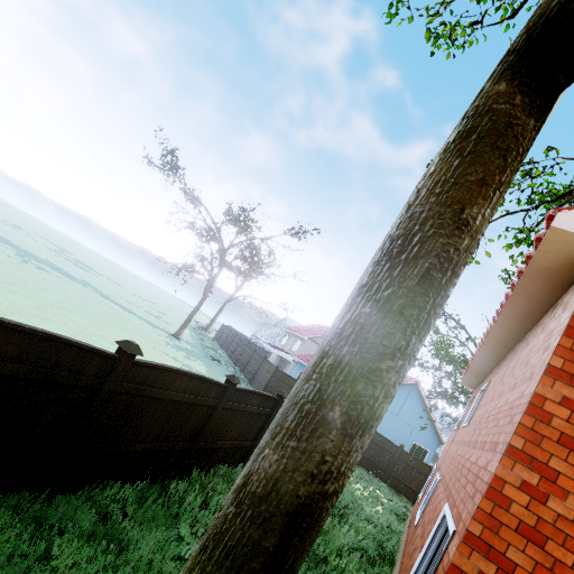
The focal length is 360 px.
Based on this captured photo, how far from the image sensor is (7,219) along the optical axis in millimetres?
45390

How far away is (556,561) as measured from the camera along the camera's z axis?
3.18 m

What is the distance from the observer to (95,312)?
2052cm

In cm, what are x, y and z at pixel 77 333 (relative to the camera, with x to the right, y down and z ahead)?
(-816, 189, 1446)

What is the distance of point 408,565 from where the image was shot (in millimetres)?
6382

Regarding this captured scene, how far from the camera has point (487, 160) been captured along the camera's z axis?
2.25 meters

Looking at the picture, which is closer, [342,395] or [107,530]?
[342,395]

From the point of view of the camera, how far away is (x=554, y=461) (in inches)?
137

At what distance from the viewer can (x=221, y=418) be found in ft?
27.0

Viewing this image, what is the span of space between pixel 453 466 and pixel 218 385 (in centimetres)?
551

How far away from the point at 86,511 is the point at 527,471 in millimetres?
5956

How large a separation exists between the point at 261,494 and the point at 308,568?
21.8 ft

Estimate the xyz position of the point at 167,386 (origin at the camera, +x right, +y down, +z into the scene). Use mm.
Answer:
(-2060, 1753, 6283)

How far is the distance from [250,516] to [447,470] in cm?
816

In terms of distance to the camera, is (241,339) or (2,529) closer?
(2,529)

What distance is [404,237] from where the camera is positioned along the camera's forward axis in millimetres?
2312

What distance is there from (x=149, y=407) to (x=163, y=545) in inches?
82.0

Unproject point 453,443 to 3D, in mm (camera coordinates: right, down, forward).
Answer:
(5396, 5074, 11037)

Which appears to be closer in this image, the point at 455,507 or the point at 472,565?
the point at 472,565

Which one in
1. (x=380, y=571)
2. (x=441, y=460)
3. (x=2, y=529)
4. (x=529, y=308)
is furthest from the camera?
(x=441, y=460)

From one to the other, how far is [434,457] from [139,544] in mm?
58546

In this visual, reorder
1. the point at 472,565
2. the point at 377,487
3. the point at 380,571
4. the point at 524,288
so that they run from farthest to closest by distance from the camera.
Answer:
the point at 377,487 → the point at 380,571 → the point at 524,288 → the point at 472,565

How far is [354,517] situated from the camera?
11370 mm
